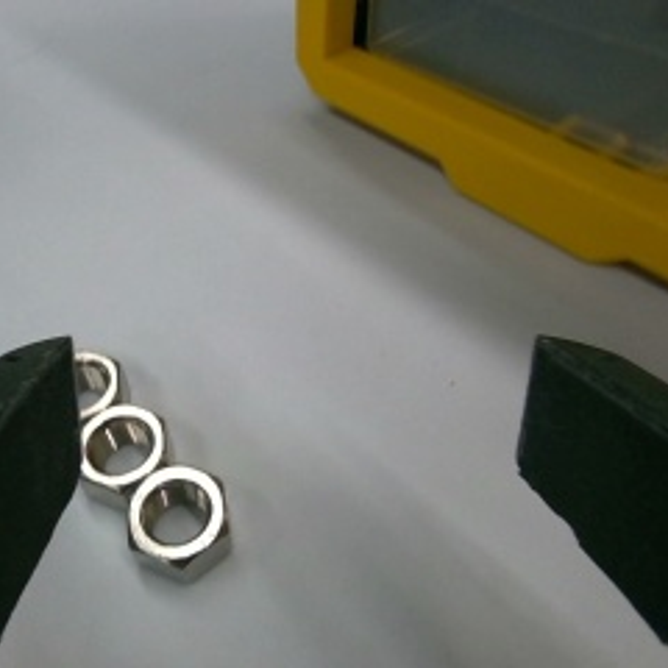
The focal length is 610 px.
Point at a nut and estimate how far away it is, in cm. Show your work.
Location: (179, 485)
Opposite edges: (179, 466), (179, 580)
Apparent size = 580 − 466 = 114 px
Actual size ≈ 2.3 cm
Depth = focal length × actual size ÷ apparent size = 610 × 2.3 ÷ 114 = 12.3 cm
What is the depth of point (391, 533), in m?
0.129
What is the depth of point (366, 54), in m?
0.213
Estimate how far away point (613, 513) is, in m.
0.076
